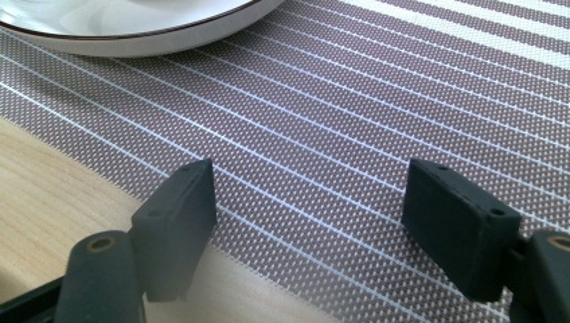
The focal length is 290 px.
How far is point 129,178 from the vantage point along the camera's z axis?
11.5 centimetres

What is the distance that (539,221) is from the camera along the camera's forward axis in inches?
4.12

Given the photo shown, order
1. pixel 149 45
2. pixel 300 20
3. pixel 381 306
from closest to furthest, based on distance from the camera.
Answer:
pixel 381 306 → pixel 149 45 → pixel 300 20

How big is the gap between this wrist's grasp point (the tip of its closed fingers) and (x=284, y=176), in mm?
9

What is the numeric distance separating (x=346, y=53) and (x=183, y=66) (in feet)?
0.271

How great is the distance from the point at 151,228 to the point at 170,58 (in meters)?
0.113

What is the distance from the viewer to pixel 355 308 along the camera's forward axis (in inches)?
3.60

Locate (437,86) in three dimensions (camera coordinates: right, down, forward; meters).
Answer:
(0.073, -0.035, 0.138)

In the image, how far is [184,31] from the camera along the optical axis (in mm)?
112

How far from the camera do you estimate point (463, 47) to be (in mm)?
151

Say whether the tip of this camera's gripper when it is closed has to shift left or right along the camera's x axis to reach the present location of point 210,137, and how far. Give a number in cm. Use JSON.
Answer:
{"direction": "left", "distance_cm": 4.0}

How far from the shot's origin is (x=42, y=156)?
4.73 inches

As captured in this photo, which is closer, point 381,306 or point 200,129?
point 381,306

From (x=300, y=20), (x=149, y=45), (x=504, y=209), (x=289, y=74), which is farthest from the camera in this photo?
(x=300, y=20)

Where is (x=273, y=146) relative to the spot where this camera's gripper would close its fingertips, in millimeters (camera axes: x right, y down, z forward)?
(-13, -12, 9)

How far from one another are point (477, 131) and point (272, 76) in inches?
3.74

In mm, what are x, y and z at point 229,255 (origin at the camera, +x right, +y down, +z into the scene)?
(-19, 32, 100)

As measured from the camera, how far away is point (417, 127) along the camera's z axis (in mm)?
126

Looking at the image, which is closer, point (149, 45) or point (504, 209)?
point (504, 209)

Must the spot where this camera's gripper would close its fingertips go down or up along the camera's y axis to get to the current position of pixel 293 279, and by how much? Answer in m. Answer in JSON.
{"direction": "down", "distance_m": 0.033}

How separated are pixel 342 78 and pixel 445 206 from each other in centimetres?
8.6

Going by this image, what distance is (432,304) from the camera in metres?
0.092

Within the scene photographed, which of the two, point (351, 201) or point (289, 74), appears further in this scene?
point (289, 74)

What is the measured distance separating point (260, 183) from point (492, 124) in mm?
104

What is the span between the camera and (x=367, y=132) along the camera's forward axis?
12.5cm

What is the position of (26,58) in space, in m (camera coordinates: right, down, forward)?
(-0.133, -0.053, 0.150)
